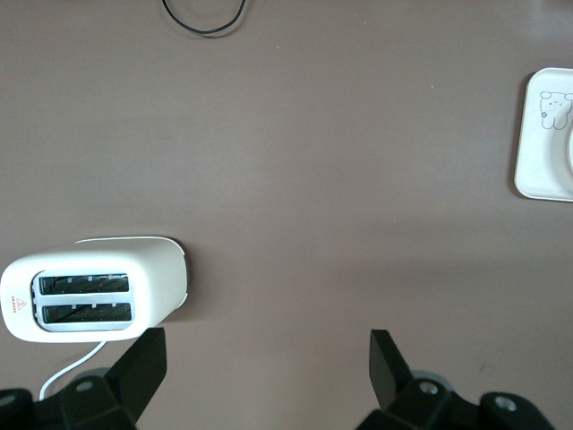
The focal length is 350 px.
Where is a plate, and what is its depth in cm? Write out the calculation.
Position in the image: (543, 172)
Edge pixels: (543, 69), (543, 199)
Apparent size = 199 - 69 = 130 px
True size ≈ 22.2 cm
Distance from the camera = focal length * true size / apparent size = 350 * 22.2 / 130 = 59.8 cm
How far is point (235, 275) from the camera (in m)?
0.63
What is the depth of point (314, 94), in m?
0.61
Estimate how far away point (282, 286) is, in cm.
62.9
